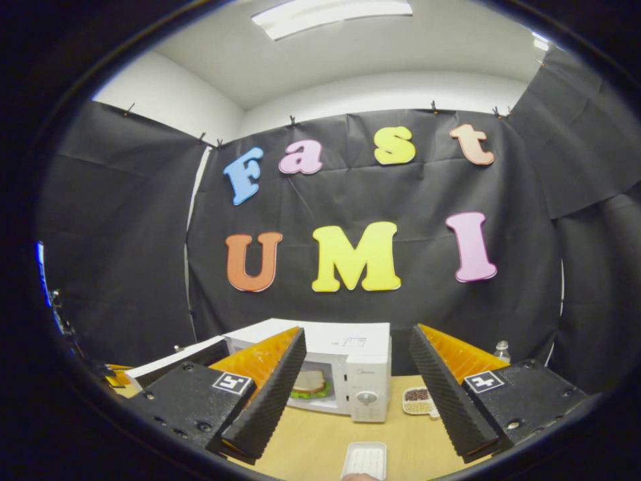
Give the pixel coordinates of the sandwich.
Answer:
[310,383]

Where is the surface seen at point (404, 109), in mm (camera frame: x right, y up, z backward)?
(445, 861, -936)

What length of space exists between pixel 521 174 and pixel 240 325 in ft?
5.132

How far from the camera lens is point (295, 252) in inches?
36.76

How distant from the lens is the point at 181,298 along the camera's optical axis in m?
0.904

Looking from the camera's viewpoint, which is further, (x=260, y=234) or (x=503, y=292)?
(x=260, y=234)

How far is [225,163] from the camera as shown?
3.661 feet

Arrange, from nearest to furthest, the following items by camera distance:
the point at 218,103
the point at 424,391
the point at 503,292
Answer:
the point at 424,391, the point at 503,292, the point at 218,103

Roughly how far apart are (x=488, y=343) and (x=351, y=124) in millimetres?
1368

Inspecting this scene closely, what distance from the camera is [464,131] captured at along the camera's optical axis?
0.773 meters

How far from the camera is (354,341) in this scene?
46.3 cm

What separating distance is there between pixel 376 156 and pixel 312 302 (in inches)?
32.04

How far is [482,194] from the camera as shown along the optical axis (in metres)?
0.694

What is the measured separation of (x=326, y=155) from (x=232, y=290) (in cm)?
88.0

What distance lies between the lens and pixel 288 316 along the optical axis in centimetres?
86.5

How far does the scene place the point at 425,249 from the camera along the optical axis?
0.762 meters

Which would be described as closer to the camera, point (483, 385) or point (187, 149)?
point (483, 385)

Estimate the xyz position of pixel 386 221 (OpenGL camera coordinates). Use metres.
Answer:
(0.274, 0.091, -0.856)

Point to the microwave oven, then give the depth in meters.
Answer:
[348,371], 0.360 meters
